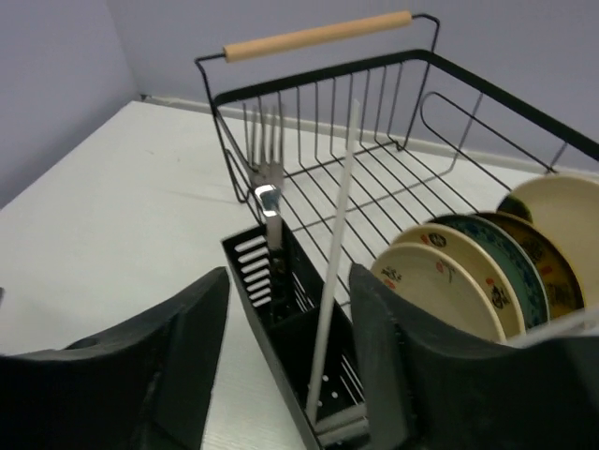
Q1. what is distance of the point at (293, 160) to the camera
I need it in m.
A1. Approximately 0.558 m.

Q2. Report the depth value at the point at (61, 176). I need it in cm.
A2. Approximately 54.3 cm.

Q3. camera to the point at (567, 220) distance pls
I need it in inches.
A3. Approximately 14.2 in.

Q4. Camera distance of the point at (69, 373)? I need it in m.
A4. Approximately 0.049 m.

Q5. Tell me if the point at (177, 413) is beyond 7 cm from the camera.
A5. Yes.

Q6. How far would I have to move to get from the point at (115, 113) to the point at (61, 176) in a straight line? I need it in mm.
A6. Approximately 202 mm.

